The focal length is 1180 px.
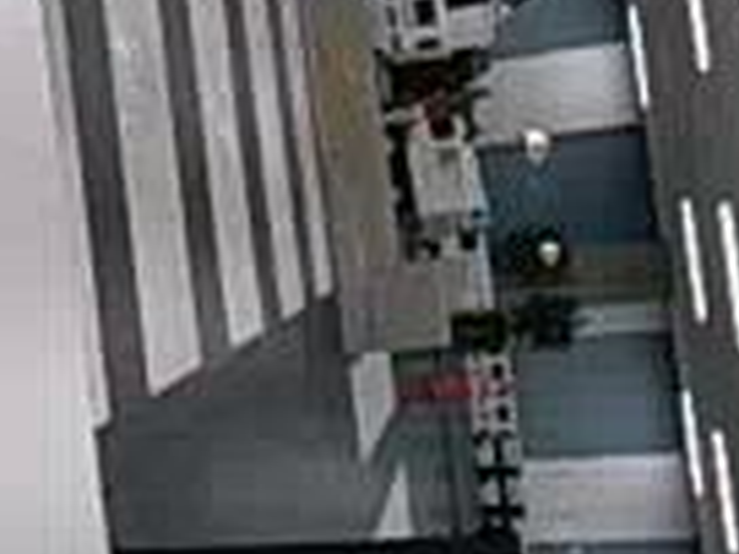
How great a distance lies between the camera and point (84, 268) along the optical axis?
270.7 cm

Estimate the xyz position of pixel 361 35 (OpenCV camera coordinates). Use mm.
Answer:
(-74, -1556, 7699)

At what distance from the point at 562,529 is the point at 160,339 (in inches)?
480.42

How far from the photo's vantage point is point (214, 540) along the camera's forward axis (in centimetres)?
363.3

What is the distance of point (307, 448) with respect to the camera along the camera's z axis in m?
5.253

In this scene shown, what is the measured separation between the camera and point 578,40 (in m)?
14.442

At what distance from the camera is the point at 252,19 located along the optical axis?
505.3 cm

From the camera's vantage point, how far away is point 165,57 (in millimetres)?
3591

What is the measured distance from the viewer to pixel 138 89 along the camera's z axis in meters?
3.290

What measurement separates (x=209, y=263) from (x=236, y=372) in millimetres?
426

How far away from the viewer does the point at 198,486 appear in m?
3.501

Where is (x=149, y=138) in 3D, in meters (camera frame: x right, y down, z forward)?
(-0.628, -0.394, 3.327)

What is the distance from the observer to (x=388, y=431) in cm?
809.4

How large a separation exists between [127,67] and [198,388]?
1014 millimetres

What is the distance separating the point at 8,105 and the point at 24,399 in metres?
0.131

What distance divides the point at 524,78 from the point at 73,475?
14.392 metres

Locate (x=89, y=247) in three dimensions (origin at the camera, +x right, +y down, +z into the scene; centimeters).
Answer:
(-66.4, -6.7, 275.6)

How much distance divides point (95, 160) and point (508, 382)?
12.035 meters
